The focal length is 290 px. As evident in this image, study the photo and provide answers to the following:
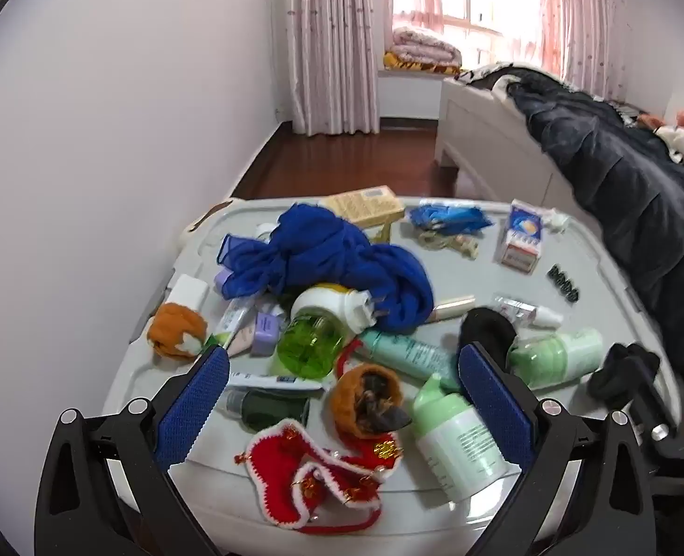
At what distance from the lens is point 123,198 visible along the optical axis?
0.448 meters

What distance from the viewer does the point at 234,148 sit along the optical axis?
103.1 cm

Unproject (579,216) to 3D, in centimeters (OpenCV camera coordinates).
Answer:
(48.7, -12.1, 43.0)

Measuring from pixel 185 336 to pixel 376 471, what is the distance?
0.612 feet

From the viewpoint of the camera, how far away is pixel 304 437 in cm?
15.9

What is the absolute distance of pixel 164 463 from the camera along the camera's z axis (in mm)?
54

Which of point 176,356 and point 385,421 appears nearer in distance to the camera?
point 385,421

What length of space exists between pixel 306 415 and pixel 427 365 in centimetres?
10.1

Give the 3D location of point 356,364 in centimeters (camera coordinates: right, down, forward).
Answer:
(1.3, 7.6, 24.3)

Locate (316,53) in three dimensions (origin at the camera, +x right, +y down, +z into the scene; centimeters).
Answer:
(-15.9, -135.4, 134.5)

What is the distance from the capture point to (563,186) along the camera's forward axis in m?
0.473

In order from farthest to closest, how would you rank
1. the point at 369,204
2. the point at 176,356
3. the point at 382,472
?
1. the point at 369,204
2. the point at 176,356
3. the point at 382,472

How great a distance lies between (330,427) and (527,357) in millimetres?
169

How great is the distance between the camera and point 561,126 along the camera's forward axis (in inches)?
16.08

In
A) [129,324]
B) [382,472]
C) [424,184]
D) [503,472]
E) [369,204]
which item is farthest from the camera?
[424,184]

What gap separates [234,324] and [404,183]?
1180 mm

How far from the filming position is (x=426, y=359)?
0.218m

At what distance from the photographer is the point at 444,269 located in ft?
1.054

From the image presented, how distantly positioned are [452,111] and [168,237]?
1.208 m

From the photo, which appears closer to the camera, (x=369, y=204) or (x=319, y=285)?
(x=319, y=285)

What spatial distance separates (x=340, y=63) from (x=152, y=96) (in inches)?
52.52

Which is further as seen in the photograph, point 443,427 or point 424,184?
point 424,184

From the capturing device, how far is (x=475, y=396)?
0.294 feet
